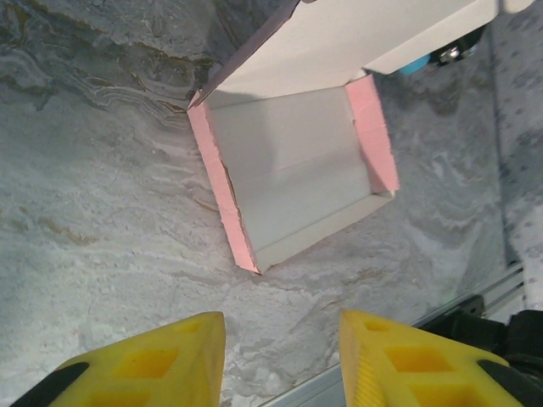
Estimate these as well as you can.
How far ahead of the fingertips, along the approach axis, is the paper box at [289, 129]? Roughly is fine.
256 millimetres
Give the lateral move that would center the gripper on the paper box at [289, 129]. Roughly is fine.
Right: 9 millimetres
